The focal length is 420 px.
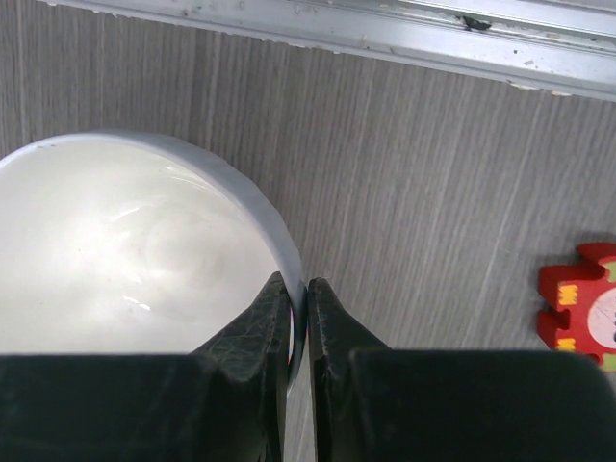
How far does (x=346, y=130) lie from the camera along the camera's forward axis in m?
0.182

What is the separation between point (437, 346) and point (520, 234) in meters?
0.066

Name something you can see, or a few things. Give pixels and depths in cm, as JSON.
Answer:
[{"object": "white bowl", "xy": [127, 250], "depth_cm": 16.2}]

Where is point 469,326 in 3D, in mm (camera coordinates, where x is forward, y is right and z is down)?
(200, 78, 46)

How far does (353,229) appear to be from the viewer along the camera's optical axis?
193 mm

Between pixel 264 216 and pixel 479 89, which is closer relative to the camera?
pixel 264 216

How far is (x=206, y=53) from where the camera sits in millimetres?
180

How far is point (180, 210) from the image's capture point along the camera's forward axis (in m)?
0.156

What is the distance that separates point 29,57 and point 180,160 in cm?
12.9

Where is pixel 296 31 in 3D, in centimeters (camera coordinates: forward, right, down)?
(17.7, -0.5, -8.5)

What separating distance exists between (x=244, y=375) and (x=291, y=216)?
0.444 ft

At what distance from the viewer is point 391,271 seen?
197mm

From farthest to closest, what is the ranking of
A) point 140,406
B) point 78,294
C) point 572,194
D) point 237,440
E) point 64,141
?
1. point 572,194
2. point 78,294
3. point 64,141
4. point 237,440
5. point 140,406

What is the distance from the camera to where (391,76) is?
6.88 inches

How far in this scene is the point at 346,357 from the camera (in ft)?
0.247

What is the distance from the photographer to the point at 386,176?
0.185m

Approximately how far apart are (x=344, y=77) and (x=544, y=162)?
0.093 meters

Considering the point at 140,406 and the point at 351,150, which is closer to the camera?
the point at 140,406
